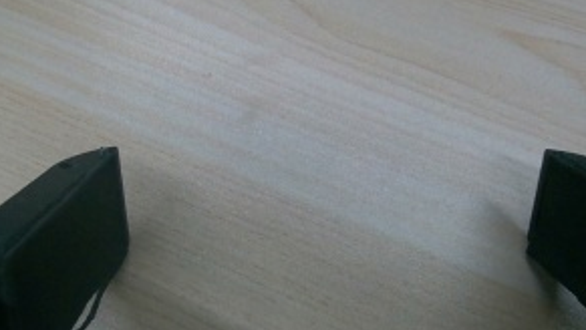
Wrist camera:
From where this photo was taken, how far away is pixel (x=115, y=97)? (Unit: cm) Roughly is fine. 11 centimetres
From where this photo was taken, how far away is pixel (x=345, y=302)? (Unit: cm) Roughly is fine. 9 centimetres
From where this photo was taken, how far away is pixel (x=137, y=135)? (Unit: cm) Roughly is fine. 11 centimetres
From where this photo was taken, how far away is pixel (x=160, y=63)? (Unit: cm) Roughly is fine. 12 centimetres
